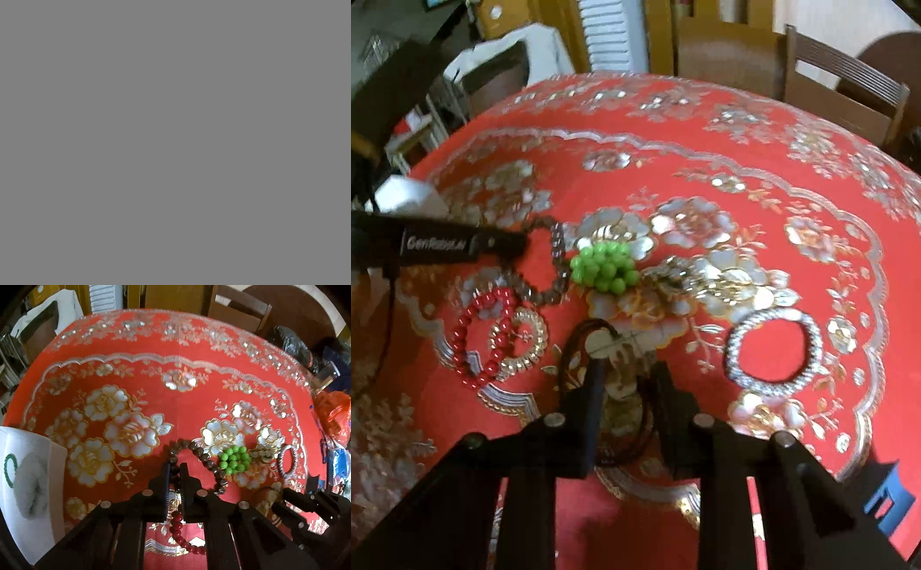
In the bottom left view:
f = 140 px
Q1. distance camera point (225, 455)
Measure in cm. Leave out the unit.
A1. 14.7

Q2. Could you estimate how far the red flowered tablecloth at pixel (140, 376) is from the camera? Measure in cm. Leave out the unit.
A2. 17.7

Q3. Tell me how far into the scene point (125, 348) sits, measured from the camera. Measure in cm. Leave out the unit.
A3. 19.8

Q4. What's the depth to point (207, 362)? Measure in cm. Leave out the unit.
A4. 21.3

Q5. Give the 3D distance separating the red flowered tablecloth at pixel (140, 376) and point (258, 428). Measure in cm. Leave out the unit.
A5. 19.4

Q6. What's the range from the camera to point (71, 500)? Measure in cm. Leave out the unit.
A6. 10.5

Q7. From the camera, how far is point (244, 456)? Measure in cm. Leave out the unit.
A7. 14.4

